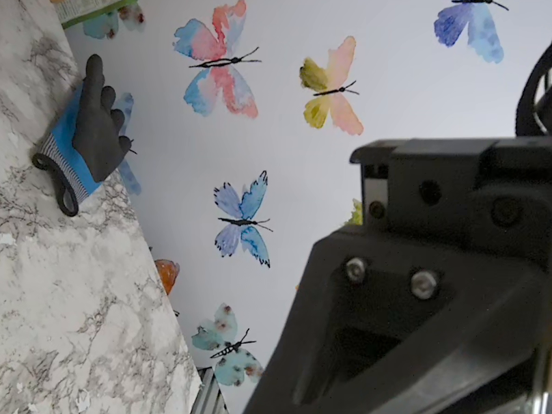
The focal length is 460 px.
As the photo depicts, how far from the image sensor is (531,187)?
0.352 feet

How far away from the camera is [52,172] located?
1.634ft

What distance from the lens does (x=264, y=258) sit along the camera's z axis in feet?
2.462

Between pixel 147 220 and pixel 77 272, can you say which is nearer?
pixel 77 272

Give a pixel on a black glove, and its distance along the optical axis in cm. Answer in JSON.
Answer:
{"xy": [91, 130], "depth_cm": 55.7}

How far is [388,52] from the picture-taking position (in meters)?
0.701

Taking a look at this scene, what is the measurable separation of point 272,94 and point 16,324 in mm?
474

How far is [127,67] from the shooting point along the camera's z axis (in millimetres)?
718

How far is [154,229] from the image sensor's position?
75.2 centimetres

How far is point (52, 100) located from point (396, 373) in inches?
22.23

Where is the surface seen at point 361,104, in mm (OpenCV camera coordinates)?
(124, -134, 713)

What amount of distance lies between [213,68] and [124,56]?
132 millimetres

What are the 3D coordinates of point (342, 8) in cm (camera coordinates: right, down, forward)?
(9.1, -24.9, 69.5)

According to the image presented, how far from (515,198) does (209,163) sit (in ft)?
2.131

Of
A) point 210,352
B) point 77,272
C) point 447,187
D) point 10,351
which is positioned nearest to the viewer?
point 447,187

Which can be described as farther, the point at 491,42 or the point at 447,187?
the point at 491,42

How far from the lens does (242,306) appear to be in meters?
0.763

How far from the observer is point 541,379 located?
0.109 m
